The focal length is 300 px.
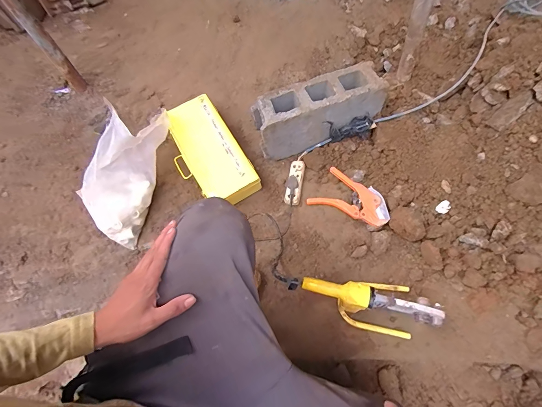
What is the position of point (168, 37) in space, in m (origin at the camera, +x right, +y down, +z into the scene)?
(-0.430, -0.702, 1.275)

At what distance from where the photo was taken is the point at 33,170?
1.12 m

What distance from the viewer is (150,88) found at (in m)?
1.16

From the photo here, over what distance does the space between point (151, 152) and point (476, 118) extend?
940 millimetres

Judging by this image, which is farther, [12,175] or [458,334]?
[12,175]

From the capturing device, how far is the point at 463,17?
1.08m

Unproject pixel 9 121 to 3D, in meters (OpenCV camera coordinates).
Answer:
(-1.000, -0.320, 1.232)

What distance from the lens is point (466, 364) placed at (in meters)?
0.68

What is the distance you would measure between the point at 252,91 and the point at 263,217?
51.2 cm

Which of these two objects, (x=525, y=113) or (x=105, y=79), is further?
(x=105, y=79)

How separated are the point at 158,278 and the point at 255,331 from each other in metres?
0.17

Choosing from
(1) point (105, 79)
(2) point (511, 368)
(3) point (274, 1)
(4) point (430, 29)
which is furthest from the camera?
(3) point (274, 1)

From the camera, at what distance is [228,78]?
3.737 ft

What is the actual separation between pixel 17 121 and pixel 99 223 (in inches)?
27.21

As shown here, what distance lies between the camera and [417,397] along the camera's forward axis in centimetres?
68.2

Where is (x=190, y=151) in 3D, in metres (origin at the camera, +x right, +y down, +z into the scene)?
(-0.246, -0.164, 0.954)

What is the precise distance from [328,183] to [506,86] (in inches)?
21.44

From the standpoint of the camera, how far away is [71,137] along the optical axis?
1.16 m

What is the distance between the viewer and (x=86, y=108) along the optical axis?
116.9 centimetres

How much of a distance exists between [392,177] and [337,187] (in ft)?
0.53

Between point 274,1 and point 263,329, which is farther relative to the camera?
point 274,1

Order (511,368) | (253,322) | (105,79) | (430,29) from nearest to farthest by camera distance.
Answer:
(253,322)
(511,368)
(430,29)
(105,79)

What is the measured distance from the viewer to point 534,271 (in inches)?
27.05
